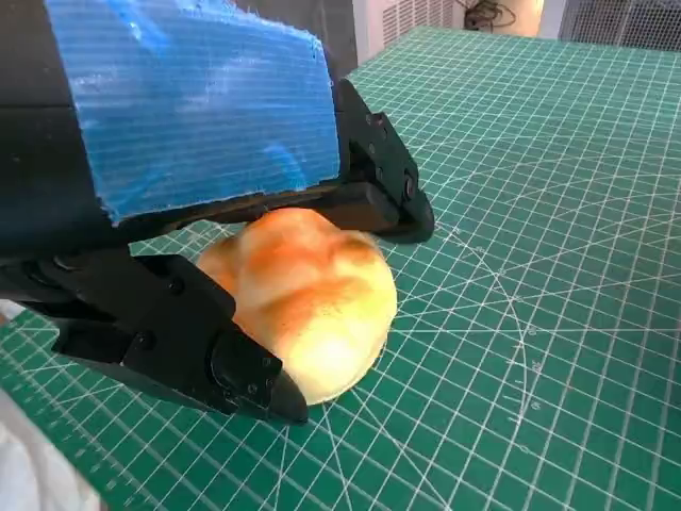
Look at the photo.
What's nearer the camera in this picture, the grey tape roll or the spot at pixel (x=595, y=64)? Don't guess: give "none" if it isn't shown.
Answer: none
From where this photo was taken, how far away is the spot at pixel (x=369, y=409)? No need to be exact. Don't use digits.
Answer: fifteen centimetres
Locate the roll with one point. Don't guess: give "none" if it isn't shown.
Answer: (x=309, y=298)
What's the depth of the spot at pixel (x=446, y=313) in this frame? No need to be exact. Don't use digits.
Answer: seventeen centimetres
